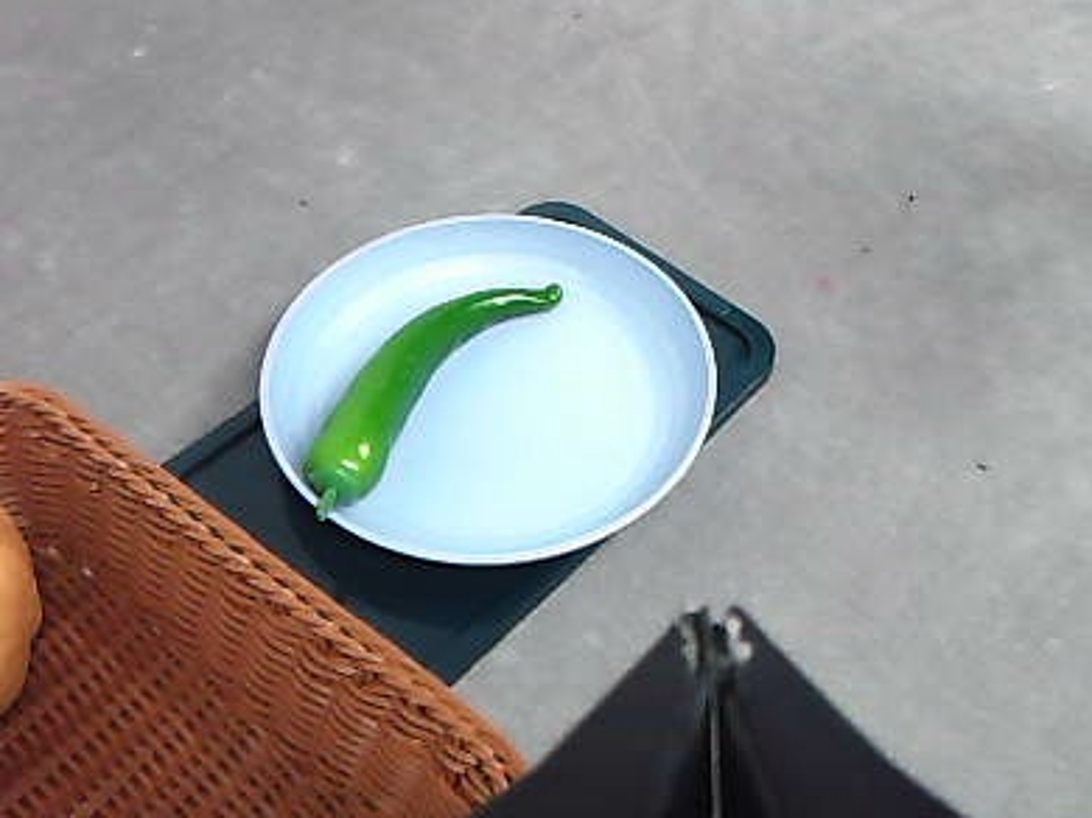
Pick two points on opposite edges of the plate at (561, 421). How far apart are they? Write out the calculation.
Physical size ~ 20.6 cm
Opposite edges: (261, 390), (715, 390)
Apparent size = 715 - 261 = 454 px
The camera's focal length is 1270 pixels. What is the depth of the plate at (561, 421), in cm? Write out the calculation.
Distance = focal length * physical size / apparent size = 1270 * 20.6 / 454 = 57.6 cm
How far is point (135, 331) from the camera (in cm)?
61.4
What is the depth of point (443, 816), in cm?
44.1
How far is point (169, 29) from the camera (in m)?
0.76
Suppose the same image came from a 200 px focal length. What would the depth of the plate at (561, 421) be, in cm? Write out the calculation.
Distance = focal length * physical size / apparent size = 200 * 20.6 / 454 = 9.1 cm
